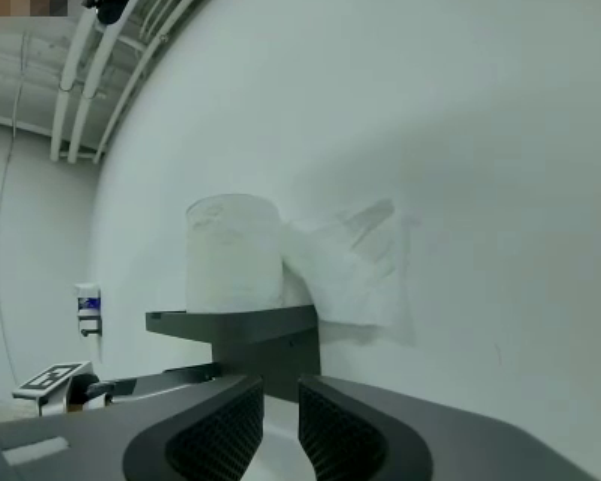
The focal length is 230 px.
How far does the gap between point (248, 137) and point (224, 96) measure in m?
0.142

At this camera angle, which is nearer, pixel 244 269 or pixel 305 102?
pixel 244 269

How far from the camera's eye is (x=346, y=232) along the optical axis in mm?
192

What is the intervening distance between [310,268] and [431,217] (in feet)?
0.353

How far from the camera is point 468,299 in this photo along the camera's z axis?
13.4 centimetres

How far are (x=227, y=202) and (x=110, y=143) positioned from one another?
2134 millimetres

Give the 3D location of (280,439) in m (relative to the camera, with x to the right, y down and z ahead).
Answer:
(-0.018, 0.211, 0.190)

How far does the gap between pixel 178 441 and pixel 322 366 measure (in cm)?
16.2

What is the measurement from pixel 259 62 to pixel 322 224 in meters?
0.302

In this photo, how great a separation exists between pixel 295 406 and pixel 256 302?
0.124 m

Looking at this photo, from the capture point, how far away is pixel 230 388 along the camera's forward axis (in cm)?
8.2

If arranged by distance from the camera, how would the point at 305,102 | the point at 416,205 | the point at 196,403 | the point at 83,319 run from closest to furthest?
1. the point at 196,403
2. the point at 416,205
3. the point at 305,102
4. the point at 83,319

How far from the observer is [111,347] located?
0.622 m

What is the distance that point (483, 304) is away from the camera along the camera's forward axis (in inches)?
5.01

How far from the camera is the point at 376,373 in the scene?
0.158 metres

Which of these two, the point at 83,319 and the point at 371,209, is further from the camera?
the point at 83,319

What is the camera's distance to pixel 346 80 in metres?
0.213

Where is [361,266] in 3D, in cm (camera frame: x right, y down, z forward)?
(4.9, 2.1, 18.0)

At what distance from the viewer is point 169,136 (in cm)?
48.9

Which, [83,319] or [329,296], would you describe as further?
[83,319]

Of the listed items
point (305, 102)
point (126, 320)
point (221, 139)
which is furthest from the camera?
point (126, 320)

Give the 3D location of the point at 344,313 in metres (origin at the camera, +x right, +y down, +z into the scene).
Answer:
(0.036, 0.059, 0.177)

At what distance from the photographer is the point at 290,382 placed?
19.9 centimetres
